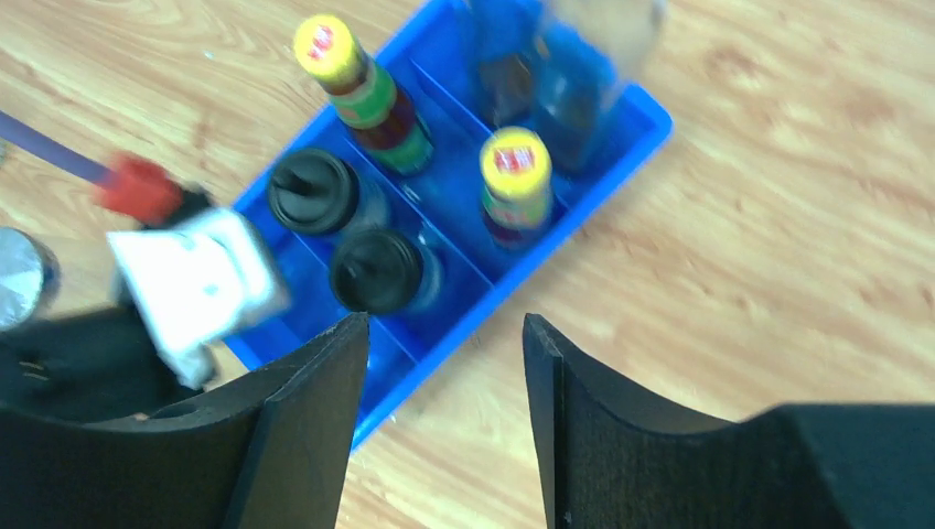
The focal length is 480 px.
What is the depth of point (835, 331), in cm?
38.6
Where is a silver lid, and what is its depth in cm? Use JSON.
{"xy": [28, 261], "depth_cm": 30.4}
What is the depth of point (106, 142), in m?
0.48
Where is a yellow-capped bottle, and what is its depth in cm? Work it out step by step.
Location: (375, 107)
Edges: (338, 113), (390, 76)
Span in pixels = √((390 - 338)² + (113 - 76)²) = 64 px
Actual span ≈ 4.0 cm
Distance = focal length · actual span / span in pixels = 480 · 4.0 / 64 = 30.0 cm
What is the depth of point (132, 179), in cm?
16.7
